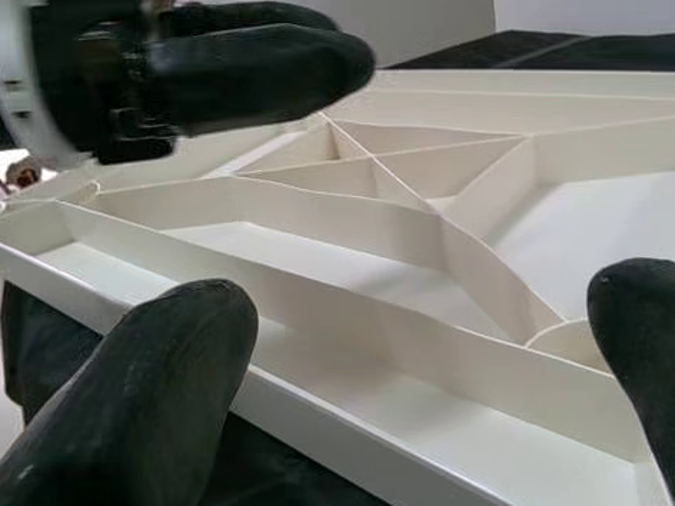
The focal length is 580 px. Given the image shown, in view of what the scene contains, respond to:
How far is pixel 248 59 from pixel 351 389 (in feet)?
0.363

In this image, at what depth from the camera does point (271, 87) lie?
170mm

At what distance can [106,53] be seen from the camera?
17.8cm

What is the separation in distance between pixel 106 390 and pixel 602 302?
7.6 cm

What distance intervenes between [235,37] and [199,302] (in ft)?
0.362

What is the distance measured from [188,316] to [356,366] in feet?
0.429

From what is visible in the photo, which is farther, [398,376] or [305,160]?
[305,160]

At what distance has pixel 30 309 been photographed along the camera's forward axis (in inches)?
12.50

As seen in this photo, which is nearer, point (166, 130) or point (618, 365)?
point (618, 365)

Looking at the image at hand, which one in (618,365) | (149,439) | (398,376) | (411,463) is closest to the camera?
(149,439)

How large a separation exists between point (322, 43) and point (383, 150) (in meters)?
0.201

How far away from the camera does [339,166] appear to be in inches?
12.95

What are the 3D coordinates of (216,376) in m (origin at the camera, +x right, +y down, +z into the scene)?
(-0.017, 0.018, 0.086)

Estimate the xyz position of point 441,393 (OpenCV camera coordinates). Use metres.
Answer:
(0.033, 0.045, 0.183)

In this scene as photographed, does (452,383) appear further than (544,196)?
No

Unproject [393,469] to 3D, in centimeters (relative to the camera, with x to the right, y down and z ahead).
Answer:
(1.5, 5.5, 14.6)

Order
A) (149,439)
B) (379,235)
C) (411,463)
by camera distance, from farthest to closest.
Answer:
(379,235) → (411,463) → (149,439)

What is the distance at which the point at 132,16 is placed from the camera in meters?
0.182

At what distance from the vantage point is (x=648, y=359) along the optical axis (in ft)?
0.264

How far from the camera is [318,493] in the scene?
6.77 inches

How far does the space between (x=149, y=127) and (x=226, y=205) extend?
0.525 feet

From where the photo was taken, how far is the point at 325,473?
178 millimetres

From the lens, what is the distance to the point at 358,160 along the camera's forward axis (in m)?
0.327
